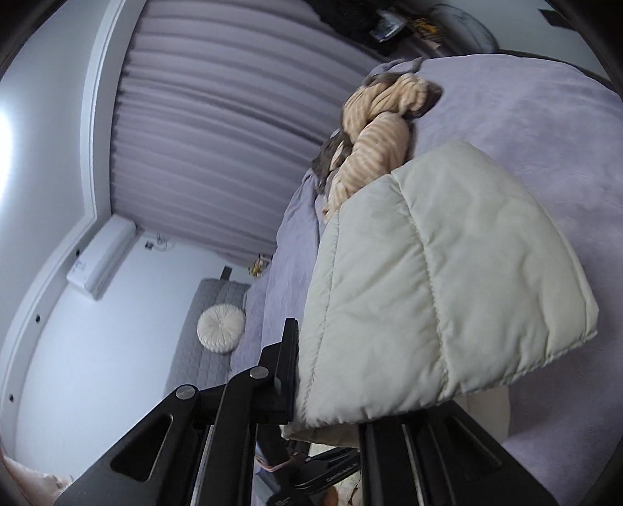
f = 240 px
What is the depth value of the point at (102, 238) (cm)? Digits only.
160.5
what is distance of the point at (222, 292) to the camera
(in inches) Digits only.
74.4
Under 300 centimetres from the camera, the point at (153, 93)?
Yes.
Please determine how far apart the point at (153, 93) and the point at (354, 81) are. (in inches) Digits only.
56.2
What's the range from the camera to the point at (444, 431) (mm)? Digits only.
48
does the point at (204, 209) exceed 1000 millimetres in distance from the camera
Yes.
